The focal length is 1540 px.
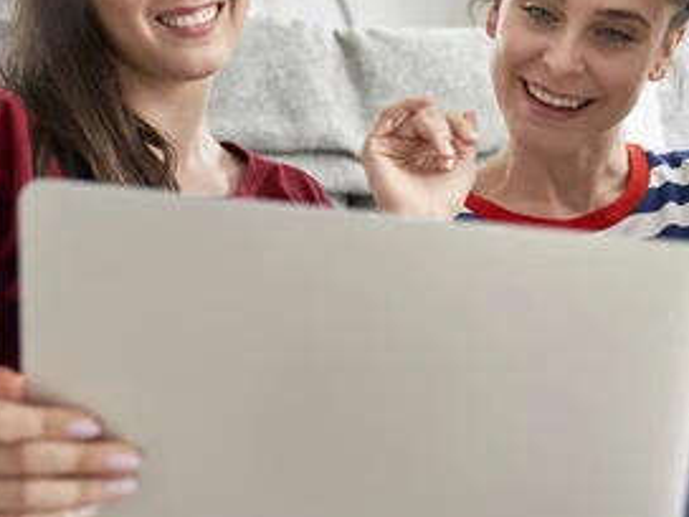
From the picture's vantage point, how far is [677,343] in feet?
2.46

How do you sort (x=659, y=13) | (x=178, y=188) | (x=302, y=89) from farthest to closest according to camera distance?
(x=302, y=89), (x=659, y=13), (x=178, y=188)

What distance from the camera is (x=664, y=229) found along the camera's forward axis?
1.59m

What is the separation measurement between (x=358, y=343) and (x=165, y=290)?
100 millimetres

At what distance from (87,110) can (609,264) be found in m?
0.64

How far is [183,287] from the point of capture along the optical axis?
2.53 ft

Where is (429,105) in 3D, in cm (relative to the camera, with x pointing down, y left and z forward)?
(-15, -8, 147)

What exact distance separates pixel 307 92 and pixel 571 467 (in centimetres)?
173

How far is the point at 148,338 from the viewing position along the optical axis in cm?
78

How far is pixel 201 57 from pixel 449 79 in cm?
126

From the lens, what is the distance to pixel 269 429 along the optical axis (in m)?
0.80

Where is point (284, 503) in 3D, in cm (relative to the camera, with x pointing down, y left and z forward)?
(13, 3, 82)

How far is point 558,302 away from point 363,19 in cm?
413

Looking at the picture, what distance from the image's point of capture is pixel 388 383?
0.78 metres

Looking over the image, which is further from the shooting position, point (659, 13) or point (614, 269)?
point (659, 13)

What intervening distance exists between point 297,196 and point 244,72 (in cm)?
102

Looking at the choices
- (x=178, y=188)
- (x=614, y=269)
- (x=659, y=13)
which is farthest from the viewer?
(x=659, y=13)

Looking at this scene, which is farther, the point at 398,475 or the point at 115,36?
the point at 115,36

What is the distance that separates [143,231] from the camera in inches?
29.8

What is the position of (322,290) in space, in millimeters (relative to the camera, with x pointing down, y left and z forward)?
(16, 11, 761)

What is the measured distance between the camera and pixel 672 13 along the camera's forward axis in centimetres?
166

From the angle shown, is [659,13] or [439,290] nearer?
[439,290]

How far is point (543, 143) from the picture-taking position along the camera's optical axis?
163 cm
